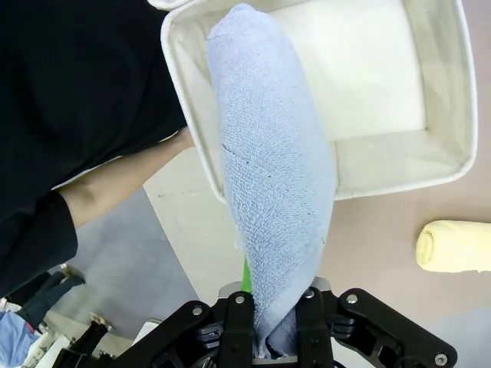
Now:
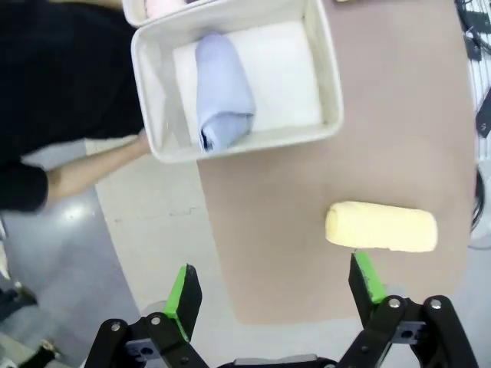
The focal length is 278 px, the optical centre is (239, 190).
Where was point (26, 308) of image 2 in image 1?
[74, 287]
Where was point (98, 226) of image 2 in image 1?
[141, 203]
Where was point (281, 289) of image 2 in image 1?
hidden
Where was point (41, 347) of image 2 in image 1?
[92, 322]
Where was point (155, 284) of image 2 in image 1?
[205, 256]
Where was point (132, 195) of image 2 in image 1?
[175, 169]
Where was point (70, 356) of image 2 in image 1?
[122, 327]
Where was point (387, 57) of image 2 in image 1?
out of view
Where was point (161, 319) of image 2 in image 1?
on the gripper
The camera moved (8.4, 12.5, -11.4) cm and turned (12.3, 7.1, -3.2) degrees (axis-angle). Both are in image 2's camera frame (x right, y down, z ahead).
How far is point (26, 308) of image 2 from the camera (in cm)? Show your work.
Same point in image 1: (74, 287)
Lens distortion: too large to triangulate
Depth ≈ 167.3 cm
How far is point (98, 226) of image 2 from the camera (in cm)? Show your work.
Same point in image 1: (141, 203)
Lens distortion: too large to triangulate
Depth ≈ 144.2 cm
